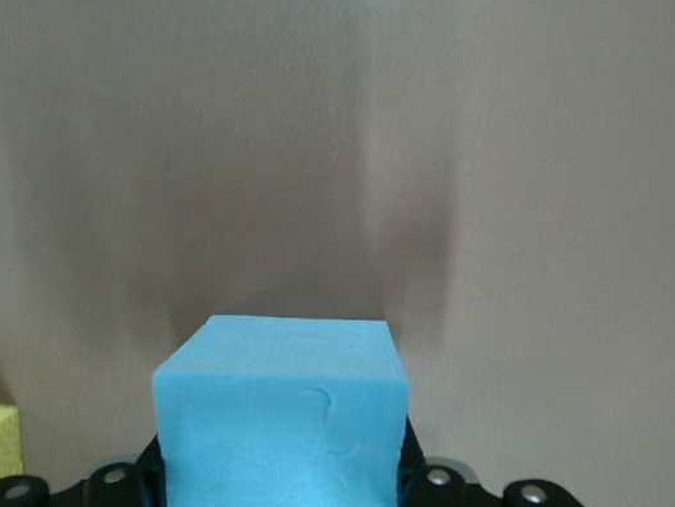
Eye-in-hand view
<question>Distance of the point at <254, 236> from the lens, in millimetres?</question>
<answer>167 millimetres</answer>
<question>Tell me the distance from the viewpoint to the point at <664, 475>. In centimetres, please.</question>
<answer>19.2 centimetres</answer>
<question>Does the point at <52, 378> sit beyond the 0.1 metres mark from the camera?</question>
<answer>Yes</answer>
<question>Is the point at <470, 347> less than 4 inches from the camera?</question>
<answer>No</answer>
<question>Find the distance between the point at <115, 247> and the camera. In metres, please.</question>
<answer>0.165 metres</answer>
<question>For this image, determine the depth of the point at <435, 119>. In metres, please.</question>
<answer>0.163 metres</answer>
